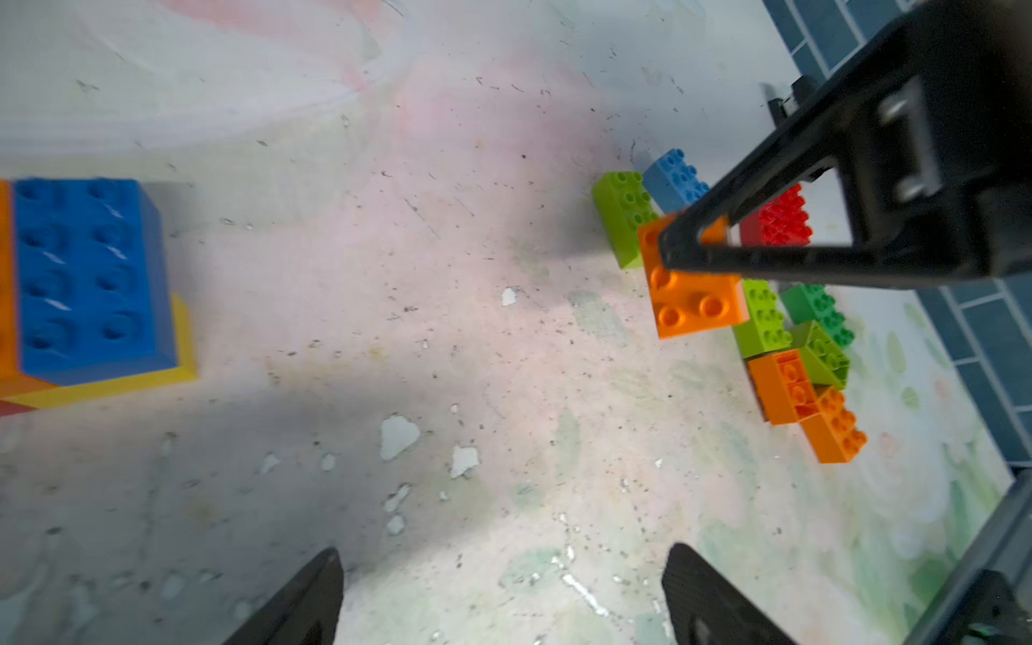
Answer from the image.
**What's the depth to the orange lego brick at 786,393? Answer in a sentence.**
The orange lego brick at 786,393 has a depth from the camera of 25.7cm.

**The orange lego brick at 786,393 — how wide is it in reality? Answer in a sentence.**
The orange lego brick at 786,393 measures 4.0cm across.

